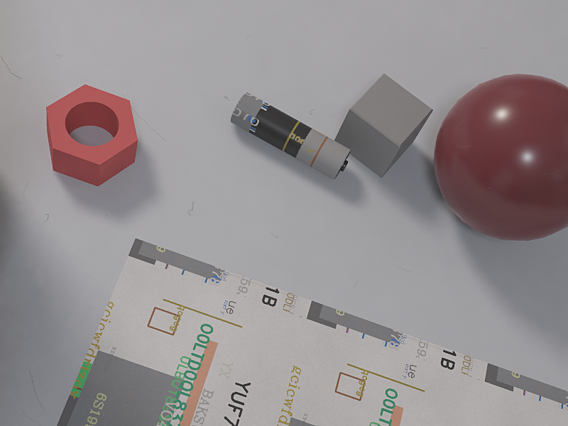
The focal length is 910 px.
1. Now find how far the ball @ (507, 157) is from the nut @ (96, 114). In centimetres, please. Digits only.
16.0
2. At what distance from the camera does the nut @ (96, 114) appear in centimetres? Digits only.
36.4
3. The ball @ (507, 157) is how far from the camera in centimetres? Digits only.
33.6
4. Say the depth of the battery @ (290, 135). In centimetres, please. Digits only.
37.3
